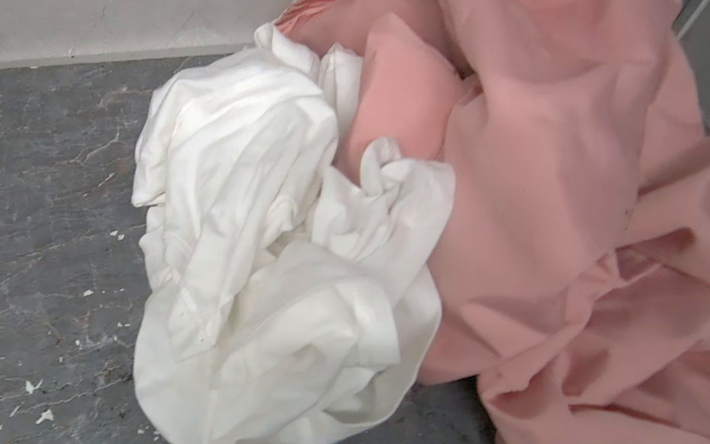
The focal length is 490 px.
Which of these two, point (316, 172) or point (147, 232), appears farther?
point (147, 232)

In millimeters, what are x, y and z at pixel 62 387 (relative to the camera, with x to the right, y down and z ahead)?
(-191, 101, 277)

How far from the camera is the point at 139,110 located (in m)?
0.436

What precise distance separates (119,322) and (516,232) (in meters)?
0.245

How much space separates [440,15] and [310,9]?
0.144m

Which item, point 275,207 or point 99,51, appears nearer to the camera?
point 275,207

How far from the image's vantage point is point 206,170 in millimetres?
316

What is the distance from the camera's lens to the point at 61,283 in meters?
0.321

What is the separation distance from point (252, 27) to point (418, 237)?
34.7 centimetres

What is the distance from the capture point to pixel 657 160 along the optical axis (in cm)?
39.2

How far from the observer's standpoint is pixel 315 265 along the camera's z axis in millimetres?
243

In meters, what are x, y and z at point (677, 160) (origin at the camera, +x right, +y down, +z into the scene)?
(0.189, -0.031, 0.391)

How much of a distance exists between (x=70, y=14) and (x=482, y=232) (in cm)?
45.1

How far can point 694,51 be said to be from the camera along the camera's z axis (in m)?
0.600

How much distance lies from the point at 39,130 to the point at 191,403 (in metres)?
0.314

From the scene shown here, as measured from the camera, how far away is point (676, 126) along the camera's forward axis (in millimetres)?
408

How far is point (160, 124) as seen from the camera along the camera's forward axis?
325mm

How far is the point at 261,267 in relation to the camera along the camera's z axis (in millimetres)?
282

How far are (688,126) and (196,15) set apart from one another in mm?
407

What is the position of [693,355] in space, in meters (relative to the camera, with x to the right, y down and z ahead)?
(0.186, 0.077, 0.350)

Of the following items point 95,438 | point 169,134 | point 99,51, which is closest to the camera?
point 95,438

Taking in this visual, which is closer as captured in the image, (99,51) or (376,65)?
(376,65)

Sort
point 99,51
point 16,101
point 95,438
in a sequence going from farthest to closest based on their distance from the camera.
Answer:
point 99,51
point 16,101
point 95,438
